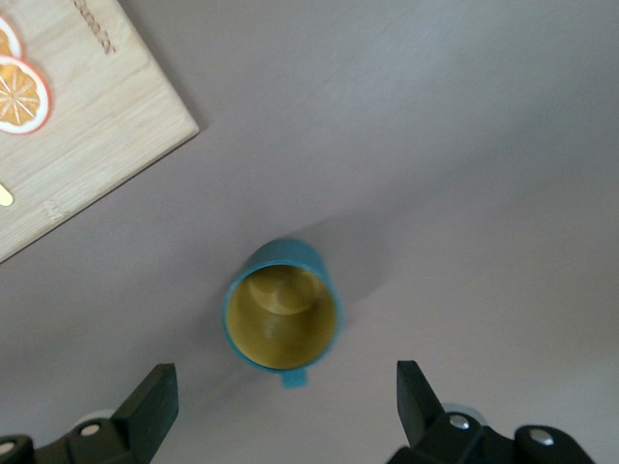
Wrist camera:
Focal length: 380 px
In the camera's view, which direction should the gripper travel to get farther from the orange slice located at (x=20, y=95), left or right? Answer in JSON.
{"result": "right"}
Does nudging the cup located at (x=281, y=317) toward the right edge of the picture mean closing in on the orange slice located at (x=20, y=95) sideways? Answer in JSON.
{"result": "no"}
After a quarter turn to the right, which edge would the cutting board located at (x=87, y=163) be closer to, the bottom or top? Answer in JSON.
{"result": "top"}
